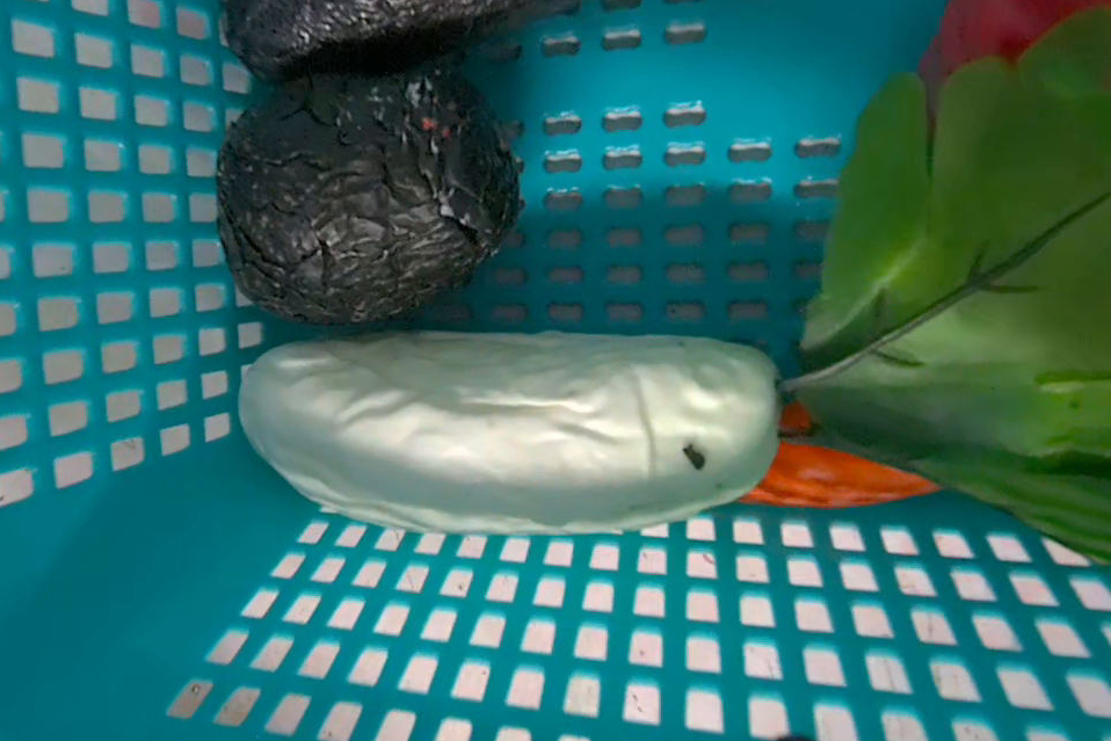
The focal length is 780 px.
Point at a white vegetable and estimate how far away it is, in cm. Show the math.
Location: (431, 431)
Edges: (246, 433), (776, 433)
Apparent size = 776 - 246 = 530 px
Physical size ≈ 12.1 cm
Depth = focal length * physical size / apparent size = 780 * 12.1 / 530 = 17.8 cm
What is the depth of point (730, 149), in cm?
19.2
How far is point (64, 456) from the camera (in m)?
0.168
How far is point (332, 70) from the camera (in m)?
0.184
